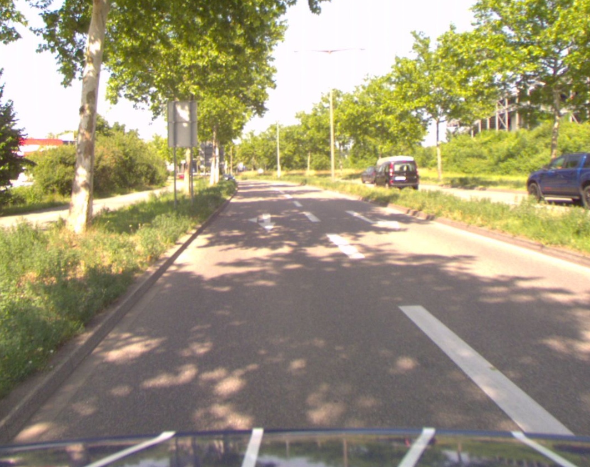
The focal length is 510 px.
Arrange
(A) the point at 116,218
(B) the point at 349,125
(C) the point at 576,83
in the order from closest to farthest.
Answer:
(A) the point at 116,218 < (C) the point at 576,83 < (B) the point at 349,125

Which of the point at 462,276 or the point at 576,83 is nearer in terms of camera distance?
the point at 462,276

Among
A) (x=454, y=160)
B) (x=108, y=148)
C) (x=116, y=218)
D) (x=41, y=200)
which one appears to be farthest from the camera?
(x=454, y=160)

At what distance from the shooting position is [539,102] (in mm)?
28393

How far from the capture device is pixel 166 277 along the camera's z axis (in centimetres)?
782

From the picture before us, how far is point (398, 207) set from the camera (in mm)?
17516

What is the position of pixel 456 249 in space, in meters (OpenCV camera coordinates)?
(3.08, 0.26, 10.12)

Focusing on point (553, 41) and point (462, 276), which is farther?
point (553, 41)

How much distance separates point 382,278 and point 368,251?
7.87ft

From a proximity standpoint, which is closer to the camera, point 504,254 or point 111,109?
point 504,254

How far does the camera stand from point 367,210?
729 inches

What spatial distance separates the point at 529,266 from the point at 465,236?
129 inches

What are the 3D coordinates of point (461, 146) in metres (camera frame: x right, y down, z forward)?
(23.39, -12.54, 72.73)

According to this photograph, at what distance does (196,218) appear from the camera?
14.4 metres

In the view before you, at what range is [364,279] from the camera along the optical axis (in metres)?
7.52

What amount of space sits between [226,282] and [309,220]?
27.0 feet

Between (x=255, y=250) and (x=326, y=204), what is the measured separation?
12120 millimetres

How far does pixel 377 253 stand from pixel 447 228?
3814 millimetres

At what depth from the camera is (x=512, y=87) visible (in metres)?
29.3

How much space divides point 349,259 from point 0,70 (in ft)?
52.2

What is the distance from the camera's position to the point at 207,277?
7.76 metres

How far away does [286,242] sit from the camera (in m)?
11.3

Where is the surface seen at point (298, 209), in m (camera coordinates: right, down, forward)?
(0.06, -1.00, 19.88)
